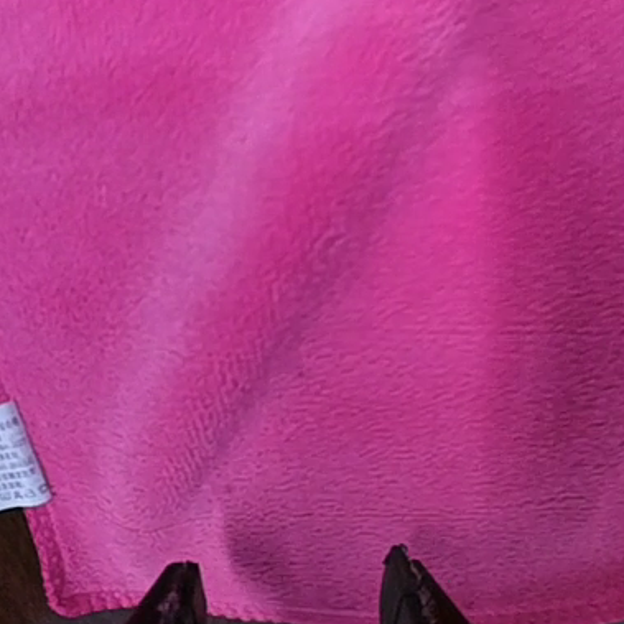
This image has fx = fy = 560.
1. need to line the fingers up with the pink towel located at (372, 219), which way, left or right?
right
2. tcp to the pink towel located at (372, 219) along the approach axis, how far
1.8 centimeters
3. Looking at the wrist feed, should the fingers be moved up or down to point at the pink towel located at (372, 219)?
up
